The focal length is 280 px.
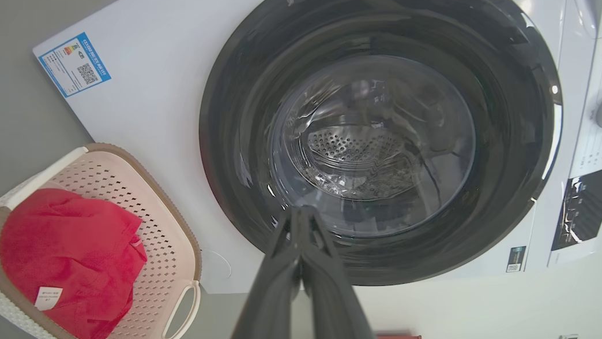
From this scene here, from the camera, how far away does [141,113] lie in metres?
0.498

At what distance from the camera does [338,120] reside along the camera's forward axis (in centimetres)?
48.9

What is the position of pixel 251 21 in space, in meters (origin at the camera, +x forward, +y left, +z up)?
(0.386, 0.064, 0.192)

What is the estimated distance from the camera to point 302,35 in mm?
393

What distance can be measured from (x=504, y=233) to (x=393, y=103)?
27.7 cm

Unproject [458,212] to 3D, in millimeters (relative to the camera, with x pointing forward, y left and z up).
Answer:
(463, -262, -70)

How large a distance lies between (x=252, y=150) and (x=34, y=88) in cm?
38.9

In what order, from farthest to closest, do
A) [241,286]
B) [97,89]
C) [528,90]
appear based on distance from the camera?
[241,286]
[97,89]
[528,90]

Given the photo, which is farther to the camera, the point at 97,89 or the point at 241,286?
the point at 241,286

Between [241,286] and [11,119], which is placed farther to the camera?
[241,286]

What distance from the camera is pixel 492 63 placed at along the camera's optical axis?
36.6cm

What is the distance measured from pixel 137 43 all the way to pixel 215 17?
0.440 feet

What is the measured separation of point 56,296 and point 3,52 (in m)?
0.394

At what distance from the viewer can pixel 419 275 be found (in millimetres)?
512

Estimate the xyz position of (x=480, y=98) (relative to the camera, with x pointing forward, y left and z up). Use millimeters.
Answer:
(389, -245, 97)

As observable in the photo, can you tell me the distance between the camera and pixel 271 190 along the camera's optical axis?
51.8 cm

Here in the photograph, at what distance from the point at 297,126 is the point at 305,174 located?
0.094 metres

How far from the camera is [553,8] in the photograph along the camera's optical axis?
358 mm

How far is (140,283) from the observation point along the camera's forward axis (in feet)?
1.767

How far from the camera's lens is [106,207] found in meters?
0.496

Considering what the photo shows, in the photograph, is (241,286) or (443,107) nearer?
(443,107)

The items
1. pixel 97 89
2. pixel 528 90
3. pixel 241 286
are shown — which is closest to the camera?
pixel 528 90

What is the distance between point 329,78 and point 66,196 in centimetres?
46.6
